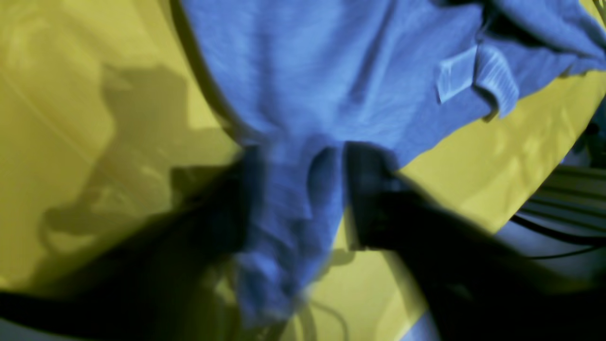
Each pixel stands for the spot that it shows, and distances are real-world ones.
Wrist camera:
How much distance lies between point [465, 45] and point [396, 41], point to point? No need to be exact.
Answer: approx 6 cm
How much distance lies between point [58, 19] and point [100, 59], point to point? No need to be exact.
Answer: approx 3 cm
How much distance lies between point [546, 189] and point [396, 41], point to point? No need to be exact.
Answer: approx 33 cm
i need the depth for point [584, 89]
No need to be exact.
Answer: Roughly 26 cm from the viewpoint.
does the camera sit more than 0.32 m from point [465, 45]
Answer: No.
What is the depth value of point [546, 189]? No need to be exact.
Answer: 35 cm from the camera.
